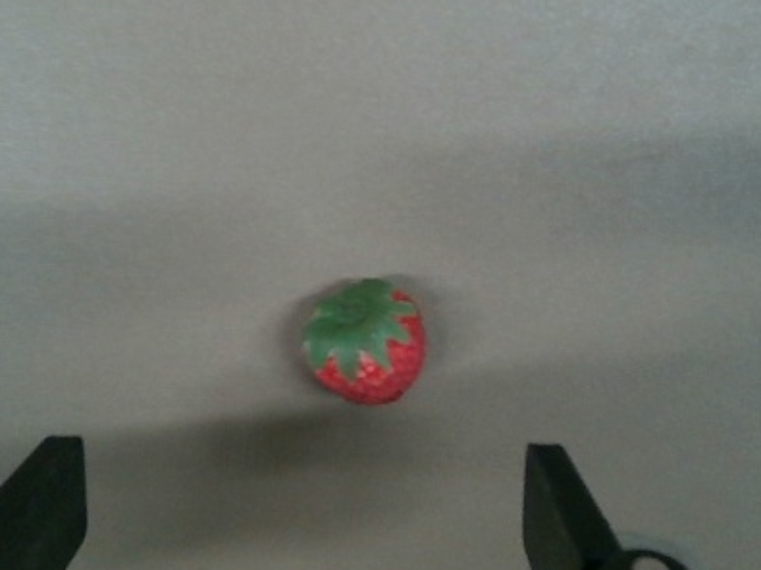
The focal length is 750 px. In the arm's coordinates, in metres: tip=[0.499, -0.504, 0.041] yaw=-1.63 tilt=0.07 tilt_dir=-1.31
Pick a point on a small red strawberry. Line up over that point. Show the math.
Small red strawberry: at (367, 330)
Where the gripper would land: (305, 413)
Offset right in the picture ≈ 0.016 m
Offset up in the picture ≈ 0.028 m
Picture right, in the arm's axes = (cos(yaw), sin(yaw)) = (cos(-1.63), sin(-1.63)) = (-0.059, -0.998)
Picture up, in the arm's axes = (-sin(yaw), cos(yaw)) = (0.998, -0.059)
Move = offset right × picture right + offset up × picture up = 0.016 × (-0.059, -0.998) + 0.028 × (0.998, -0.059) = (0.027, -0.018) m
Target = tip + move = (0.499, -0.504) + (0.027, -0.018) = (0.526, -0.522) m
Length of the move = √(0.027² + (-0.018)²) = 0.032 m
Lined up already (within 0.02 m)? 0.032 ≥ 0.02, so no
